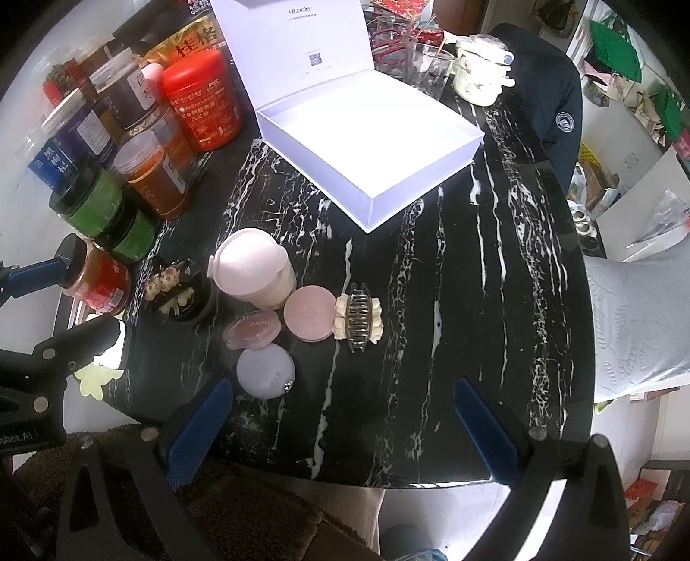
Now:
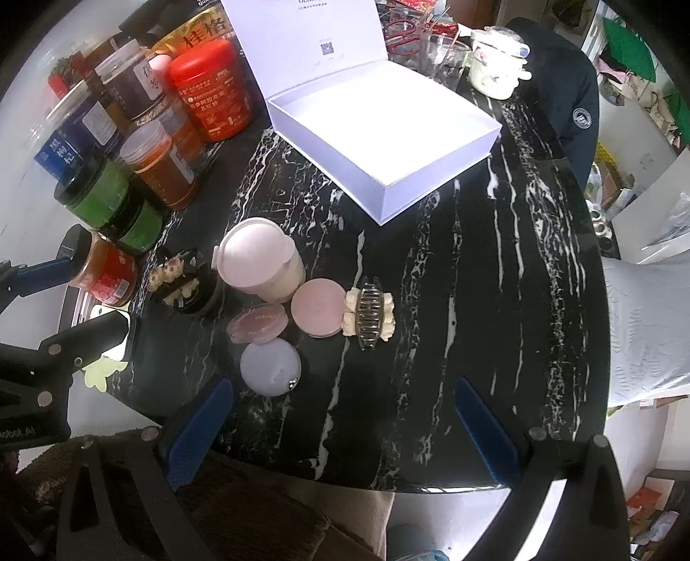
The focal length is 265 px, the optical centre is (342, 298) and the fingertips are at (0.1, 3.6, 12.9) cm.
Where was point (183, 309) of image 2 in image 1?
[178, 317]
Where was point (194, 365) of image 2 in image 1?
[190, 372]
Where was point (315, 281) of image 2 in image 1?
[307, 288]
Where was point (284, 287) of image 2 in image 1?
[277, 294]
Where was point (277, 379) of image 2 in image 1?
[273, 382]
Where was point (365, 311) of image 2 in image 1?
[355, 315]
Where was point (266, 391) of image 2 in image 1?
[262, 394]
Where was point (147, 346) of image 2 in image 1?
[142, 354]
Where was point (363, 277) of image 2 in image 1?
[351, 283]
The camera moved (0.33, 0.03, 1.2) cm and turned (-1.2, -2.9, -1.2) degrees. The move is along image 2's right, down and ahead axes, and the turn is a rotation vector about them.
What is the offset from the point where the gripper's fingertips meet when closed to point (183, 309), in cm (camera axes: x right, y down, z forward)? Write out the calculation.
Match in image 1: (178, 317)
Lens distortion: too large to triangulate
Depth ~ 22.4 cm
Right of the camera ~ -15.4 cm
Down from the camera ~ 1.0 cm
Offset = (right, down, depth) - fingertips = (-15.4, 1.0, 22.4) - (0.1, 3.6, 12.9) = (-15.5, -2.6, 9.5) cm
Would closing now pinch that exact spot? no
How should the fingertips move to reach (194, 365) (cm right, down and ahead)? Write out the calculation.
Match in image 1: (190, 372)
Lens distortion: too large to triangulate
Depth ~ 23.8 cm
Right of the camera ~ -15.3 cm
Down from the camera ~ 7.0 cm
Offset = (right, down, depth) - fingertips = (-15.3, 7.0, 23.8) - (0.1, 3.6, 12.9) = (-15.4, 3.4, 10.9) cm
Would closing now pinch that exact spot? no
